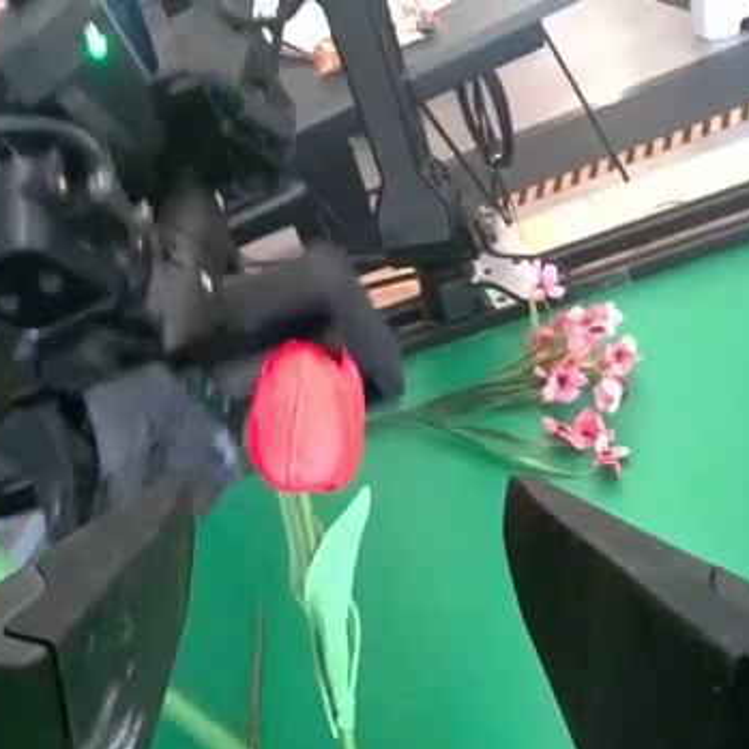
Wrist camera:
Locate the red bud with one point. Not visible? Then just say unknown. -> [305, 415]
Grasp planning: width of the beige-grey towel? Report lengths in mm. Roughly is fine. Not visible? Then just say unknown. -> unknown
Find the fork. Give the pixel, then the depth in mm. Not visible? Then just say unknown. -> unknown
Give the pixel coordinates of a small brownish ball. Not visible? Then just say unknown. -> unknown
